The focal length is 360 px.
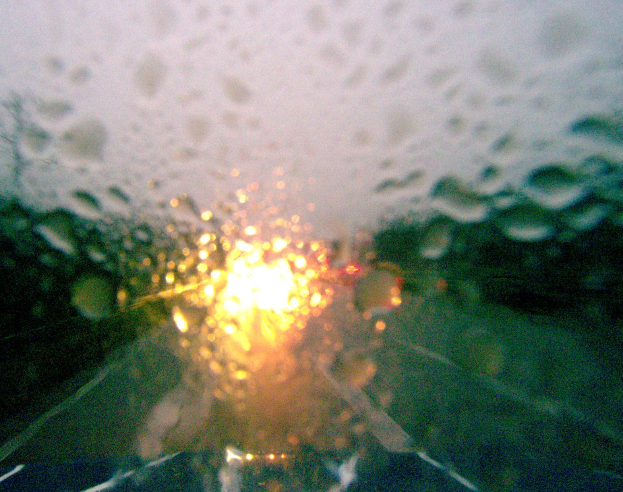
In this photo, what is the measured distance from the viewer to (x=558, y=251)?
44218 millimetres

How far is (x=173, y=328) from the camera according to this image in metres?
9.72

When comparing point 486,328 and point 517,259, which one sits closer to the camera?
point 486,328

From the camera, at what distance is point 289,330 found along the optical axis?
9.64 meters

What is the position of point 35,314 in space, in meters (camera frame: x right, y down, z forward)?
(-12.60, 3.06, 14.16)

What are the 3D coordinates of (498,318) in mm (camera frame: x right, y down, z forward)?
(5025, 2068, 11335)

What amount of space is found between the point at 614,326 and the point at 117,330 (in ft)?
40.4

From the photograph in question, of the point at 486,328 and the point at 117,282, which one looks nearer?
the point at 486,328

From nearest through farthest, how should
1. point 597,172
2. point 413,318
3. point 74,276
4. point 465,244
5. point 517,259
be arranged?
1. point 413,318
2. point 74,276
3. point 517,259
4. point 465,244
5. point 597,172

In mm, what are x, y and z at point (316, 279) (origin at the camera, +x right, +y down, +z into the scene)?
(44, 4174, 45818)

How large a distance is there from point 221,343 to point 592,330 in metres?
8.62

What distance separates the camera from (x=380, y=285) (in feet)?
84.1

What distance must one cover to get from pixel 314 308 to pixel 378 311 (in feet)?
7.79

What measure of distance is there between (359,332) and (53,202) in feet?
66.9

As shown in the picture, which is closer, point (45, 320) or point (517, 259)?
point (45, 320)

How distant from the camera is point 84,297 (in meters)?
17.9

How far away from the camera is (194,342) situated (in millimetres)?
7881

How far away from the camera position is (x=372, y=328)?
9.88m

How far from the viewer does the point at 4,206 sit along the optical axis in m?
13.8

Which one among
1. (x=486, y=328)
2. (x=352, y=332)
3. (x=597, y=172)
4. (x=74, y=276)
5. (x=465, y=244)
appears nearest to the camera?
(x=352, y=332)

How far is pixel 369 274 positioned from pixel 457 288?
493 inches

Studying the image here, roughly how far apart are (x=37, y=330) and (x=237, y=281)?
992 inches

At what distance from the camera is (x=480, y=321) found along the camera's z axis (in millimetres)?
11156
